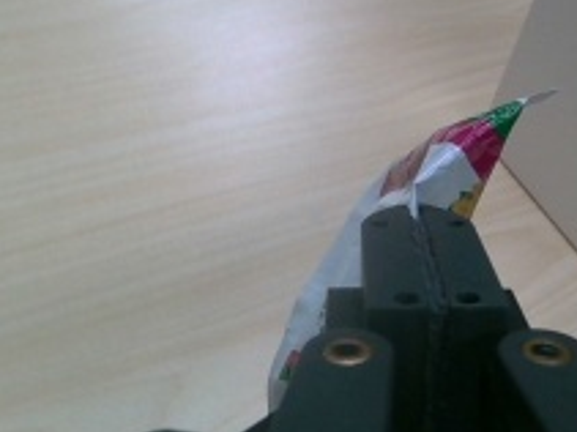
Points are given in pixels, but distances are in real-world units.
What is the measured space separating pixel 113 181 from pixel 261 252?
0.074 meters

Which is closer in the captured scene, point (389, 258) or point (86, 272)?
point (389, 258)

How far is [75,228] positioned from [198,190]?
0.053 metres

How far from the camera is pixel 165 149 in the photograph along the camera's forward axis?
286 millimetres

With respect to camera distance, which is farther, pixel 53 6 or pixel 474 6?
pixel 474 6

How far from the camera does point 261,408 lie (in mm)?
209

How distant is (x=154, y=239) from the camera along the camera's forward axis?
0.252 metres

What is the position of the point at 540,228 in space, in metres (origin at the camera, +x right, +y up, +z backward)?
(0.121, -0.006, -0.272)

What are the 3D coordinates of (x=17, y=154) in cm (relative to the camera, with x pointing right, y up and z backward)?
(-11.8, 2.7, -27.6)

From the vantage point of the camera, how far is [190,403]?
209 mm

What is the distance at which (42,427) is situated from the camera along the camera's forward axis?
200 mm

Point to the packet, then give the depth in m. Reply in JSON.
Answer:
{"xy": [447, 165], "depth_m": 0.126}

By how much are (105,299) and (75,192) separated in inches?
2.23

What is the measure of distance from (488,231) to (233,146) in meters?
0.128

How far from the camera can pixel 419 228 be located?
0.109 meters

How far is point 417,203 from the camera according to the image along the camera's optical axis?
4.83 inches

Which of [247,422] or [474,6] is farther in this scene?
[474,6]

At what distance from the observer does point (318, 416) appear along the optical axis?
6.1cm
